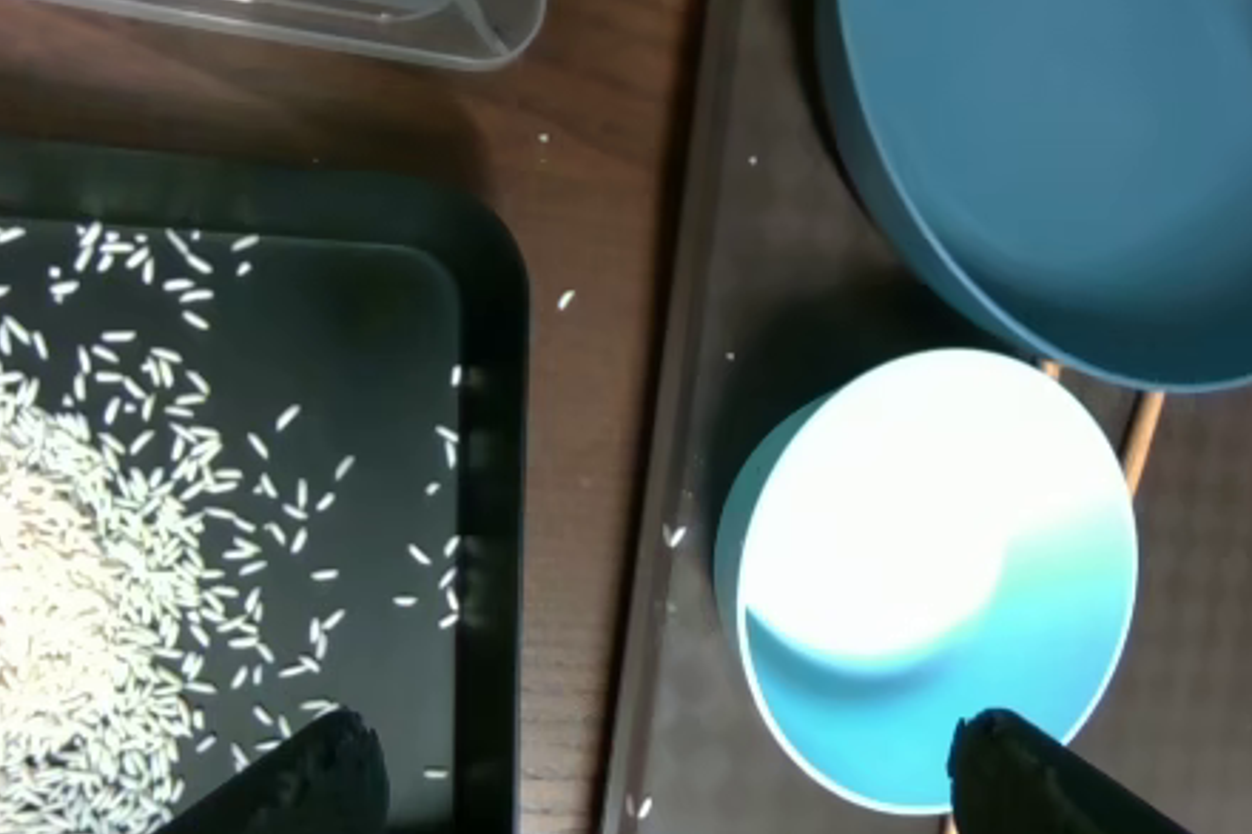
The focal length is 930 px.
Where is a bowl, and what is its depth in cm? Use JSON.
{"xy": [923, 562], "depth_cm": 28.1}
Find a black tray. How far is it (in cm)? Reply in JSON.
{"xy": [379, 300], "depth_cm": 23.0}
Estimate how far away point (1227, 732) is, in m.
0.334
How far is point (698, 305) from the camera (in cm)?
25.8
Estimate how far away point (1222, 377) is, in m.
0.253
